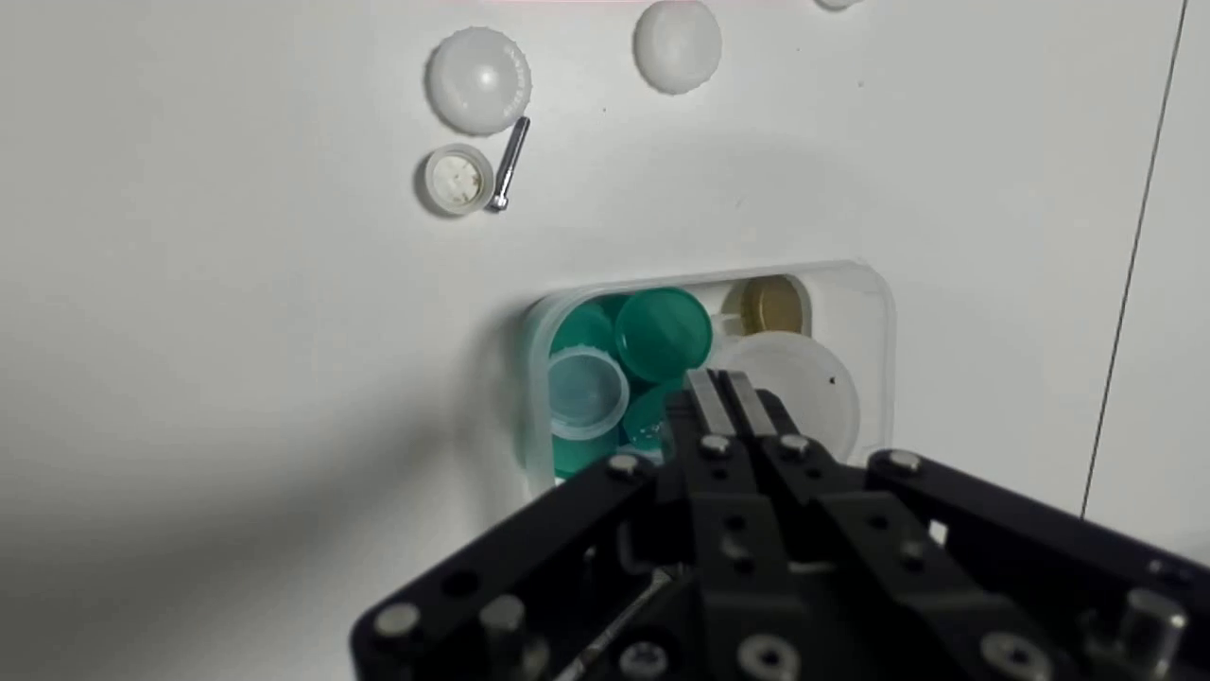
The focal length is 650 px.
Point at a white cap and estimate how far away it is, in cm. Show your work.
Pixel: (480, 83)
Edge pixels: (427, 81), (530, 81)
Size in pixels = 530 - 427 = 103 px
Real size ≈ 4.1 cm
Distance from the camera = focal length × real size / size in pixels = 650 × 4.1 / 103 = 25.9 cm
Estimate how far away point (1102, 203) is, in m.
0.45
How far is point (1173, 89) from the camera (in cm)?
47.0
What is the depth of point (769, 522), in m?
0.10
